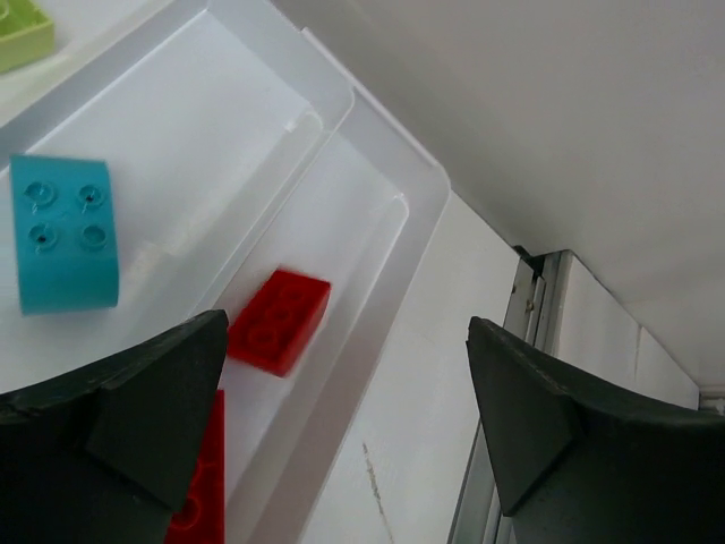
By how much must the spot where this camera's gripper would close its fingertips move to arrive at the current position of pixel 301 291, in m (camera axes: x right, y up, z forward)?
(-0.025, 0.009, 0.078)

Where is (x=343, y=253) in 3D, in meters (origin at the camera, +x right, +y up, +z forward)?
(-0.012, 0.014, 0.279)

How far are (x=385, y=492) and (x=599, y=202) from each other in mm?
290

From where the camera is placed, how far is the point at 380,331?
0.814 ft

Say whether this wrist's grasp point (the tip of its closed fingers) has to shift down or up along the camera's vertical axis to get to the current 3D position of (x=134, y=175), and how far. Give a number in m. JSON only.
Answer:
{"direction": "up", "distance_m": 0.066}

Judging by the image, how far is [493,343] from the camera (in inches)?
4.71

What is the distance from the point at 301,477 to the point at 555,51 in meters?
0.300

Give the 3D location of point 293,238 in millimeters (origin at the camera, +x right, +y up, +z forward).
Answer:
(-40, 22, 261)

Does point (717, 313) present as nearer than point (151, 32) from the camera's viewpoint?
No

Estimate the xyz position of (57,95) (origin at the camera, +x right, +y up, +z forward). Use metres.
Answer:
(-0.140, 0.083, 0.202)

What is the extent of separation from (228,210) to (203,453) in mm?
123

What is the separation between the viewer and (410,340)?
297 mm

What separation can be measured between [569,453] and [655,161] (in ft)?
1.074

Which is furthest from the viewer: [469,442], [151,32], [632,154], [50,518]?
[632,154]

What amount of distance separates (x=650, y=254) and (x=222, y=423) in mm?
389

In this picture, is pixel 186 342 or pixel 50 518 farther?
pixel 186 342

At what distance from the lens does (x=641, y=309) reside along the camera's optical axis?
0.461 m

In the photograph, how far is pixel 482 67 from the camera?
0.319m

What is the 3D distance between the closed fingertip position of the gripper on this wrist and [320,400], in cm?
10.6

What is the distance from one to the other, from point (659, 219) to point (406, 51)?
0.810 ft

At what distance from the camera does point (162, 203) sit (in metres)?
0.221

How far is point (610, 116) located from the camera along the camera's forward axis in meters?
0.310

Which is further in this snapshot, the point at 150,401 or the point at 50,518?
the point at 150,401

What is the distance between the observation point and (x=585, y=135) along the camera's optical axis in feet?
1.082

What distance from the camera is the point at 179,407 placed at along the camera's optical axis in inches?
4.47

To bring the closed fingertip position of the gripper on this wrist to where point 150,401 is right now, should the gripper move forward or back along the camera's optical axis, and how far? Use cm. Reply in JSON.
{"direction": "back", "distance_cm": 5.1}

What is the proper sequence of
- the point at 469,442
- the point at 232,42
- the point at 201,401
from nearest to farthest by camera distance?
the point at 201,401
the point at 232,42
the point at 469,442
